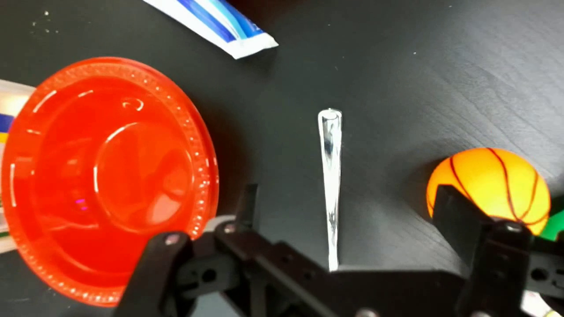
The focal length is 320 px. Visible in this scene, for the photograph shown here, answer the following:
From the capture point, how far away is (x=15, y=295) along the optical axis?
304mm

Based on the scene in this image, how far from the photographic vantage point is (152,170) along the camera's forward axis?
0.275 m

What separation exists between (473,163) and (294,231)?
134 mm

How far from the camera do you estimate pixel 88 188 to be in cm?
28.2

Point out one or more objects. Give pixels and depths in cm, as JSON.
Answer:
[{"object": "dark table", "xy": [374, 70], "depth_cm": 24.2}, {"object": "shiny bowl", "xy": [110, 181], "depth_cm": 28.3}, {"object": "orange ball", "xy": [498, 178], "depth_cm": 17.6}]

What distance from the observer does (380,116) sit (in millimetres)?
241

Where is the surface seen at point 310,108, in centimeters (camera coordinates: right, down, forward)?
(2.0, -4.0, 25.2)

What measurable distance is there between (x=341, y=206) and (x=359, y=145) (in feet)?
0.159

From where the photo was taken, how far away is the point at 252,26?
0.241 m

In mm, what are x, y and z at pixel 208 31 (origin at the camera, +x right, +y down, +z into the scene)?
(-52, -89, 224)

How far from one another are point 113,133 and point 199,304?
16.3 cm

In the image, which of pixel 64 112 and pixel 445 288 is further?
pixel 64 112

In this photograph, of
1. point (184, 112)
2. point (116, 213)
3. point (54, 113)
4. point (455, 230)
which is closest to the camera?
point (455, 230)

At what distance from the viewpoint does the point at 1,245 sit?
0.257 m

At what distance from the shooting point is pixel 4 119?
277 mm

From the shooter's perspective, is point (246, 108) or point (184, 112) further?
point (246, 108)

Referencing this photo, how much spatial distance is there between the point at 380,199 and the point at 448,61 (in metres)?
0.111

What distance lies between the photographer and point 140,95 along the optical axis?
240mm
